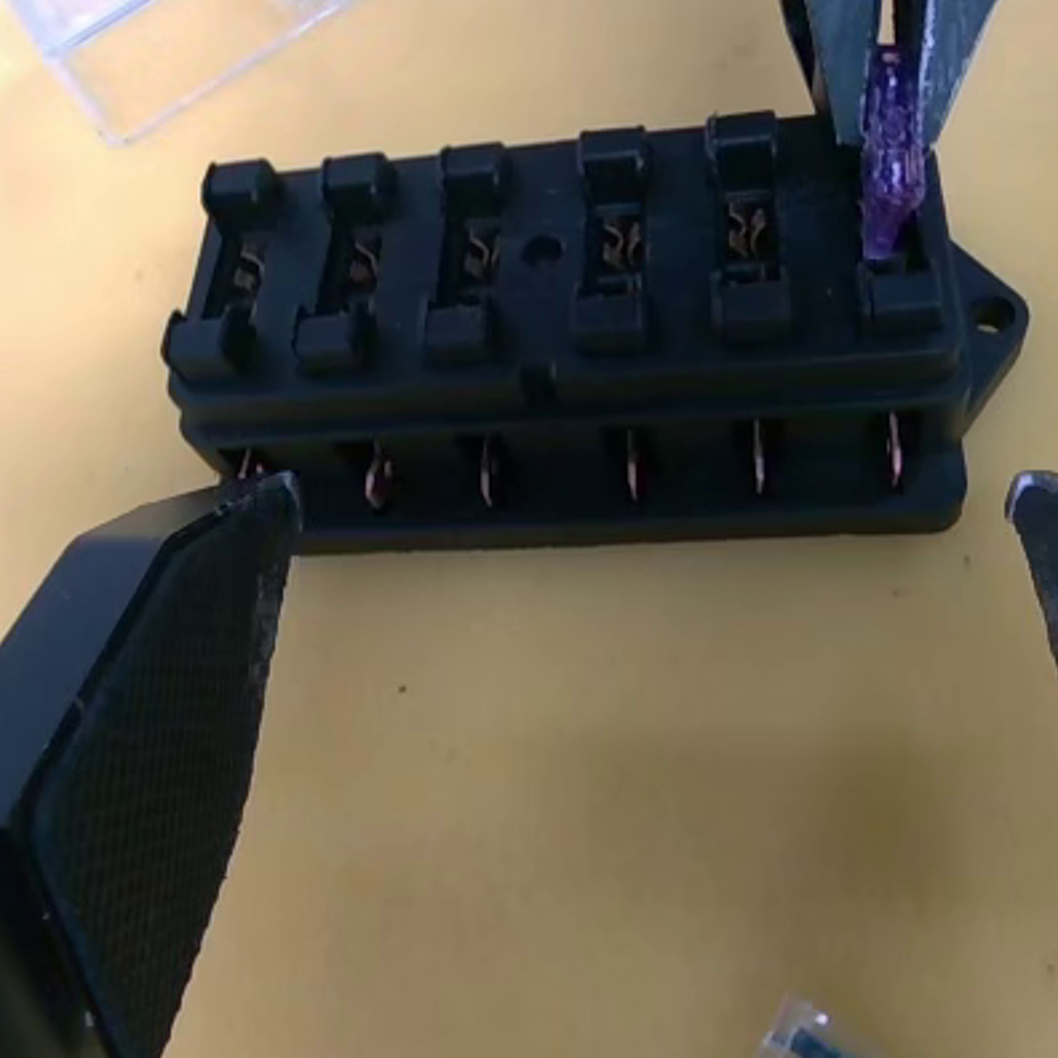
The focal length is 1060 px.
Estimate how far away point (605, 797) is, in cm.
12.1
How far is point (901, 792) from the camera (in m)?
0.11
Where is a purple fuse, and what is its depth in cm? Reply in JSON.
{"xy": [891, 199], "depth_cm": 11.4}
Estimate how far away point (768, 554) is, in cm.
13.3
